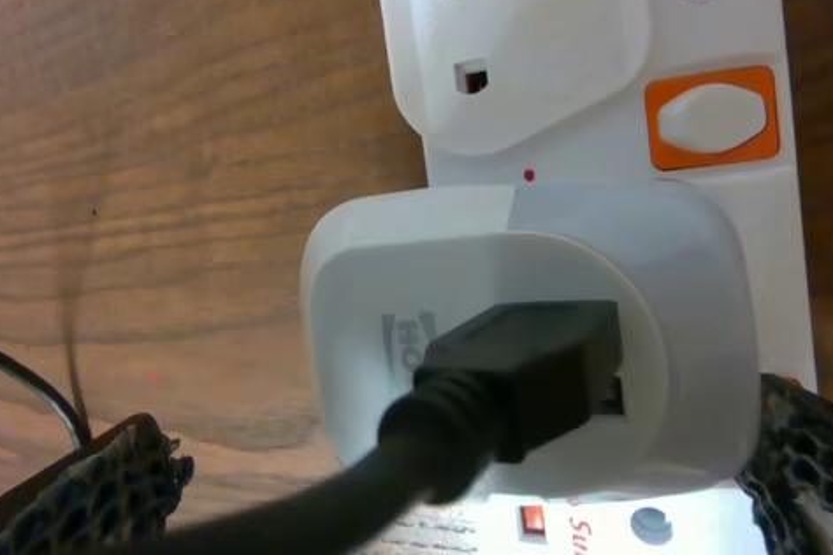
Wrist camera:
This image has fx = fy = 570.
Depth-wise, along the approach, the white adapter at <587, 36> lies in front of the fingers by 0.029 m.
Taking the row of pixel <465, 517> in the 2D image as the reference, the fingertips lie above it.
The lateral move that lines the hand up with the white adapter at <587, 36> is 0.026 m to the right.
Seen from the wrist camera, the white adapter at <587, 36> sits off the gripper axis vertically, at 0.062 m up.
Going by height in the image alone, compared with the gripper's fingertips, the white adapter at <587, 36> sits higher.
